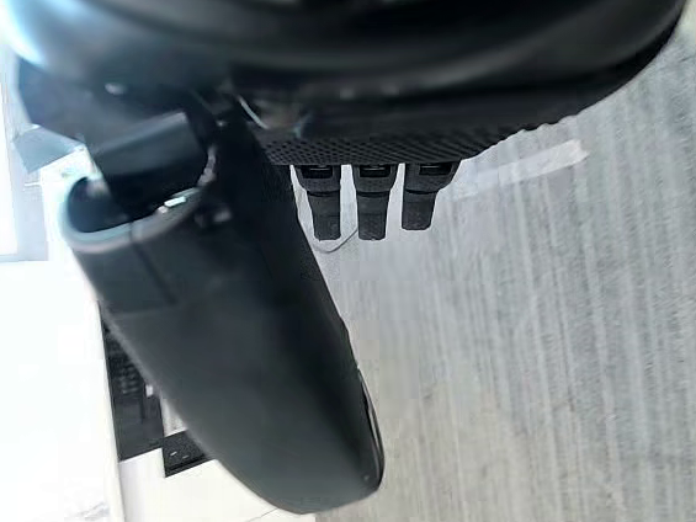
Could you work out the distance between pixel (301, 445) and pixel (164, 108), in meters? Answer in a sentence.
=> Pixel (301, 445) and pixel (164, 108) sit about 0.056 m from each other.
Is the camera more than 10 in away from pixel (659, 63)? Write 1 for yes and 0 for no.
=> 1
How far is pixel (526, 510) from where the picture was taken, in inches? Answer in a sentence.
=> From the lens, pixel (526, 510) is about 32.2 in away.
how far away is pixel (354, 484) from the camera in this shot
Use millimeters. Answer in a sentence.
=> The z-distance from the camera to pixel (354, 484) is 70 mm.
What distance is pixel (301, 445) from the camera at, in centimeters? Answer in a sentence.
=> In this image, the depth of pixel (301, 445) is roughly 6.3 cm.
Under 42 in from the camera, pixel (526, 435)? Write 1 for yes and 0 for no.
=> 1
